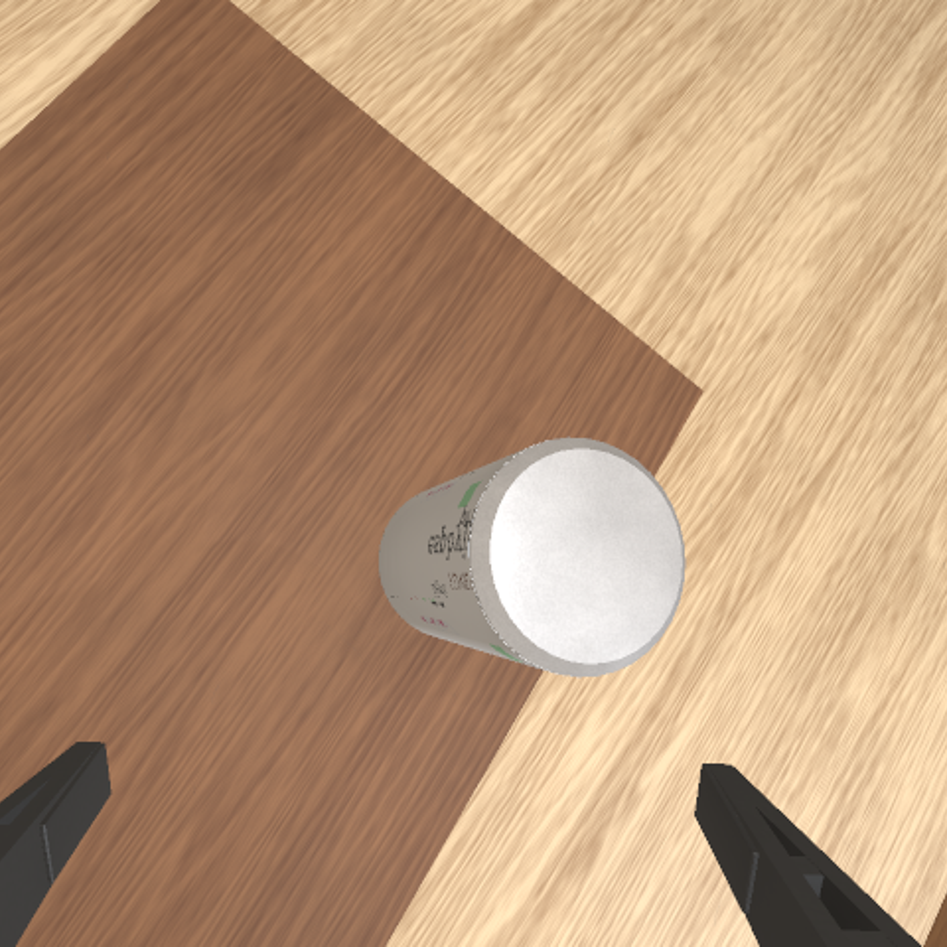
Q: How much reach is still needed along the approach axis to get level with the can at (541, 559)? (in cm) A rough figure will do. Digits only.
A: 8
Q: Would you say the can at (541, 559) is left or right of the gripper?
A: right
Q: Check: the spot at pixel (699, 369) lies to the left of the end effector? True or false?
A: false
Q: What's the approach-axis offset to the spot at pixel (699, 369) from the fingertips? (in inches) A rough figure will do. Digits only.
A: 10
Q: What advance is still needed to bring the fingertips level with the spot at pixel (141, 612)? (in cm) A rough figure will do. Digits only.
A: 14
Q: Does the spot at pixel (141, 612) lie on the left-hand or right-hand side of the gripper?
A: left
